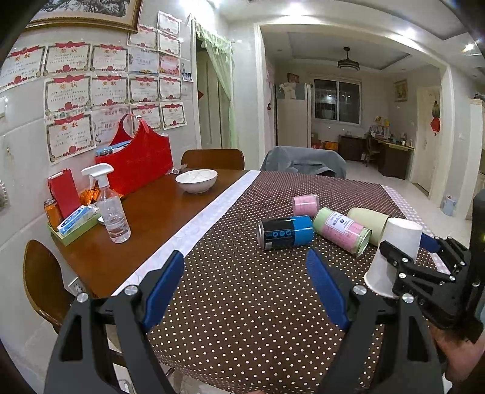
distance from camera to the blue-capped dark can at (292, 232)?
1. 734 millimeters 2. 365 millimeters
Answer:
2
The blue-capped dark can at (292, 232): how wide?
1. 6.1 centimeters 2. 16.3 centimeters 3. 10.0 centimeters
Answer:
1
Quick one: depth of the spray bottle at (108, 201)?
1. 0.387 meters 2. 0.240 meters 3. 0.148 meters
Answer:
1
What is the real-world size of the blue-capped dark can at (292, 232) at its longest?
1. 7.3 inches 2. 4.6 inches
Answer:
2
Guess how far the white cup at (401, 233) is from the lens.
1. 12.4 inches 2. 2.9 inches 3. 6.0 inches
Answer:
3
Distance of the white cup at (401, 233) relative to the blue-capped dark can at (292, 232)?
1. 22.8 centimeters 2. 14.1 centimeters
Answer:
1
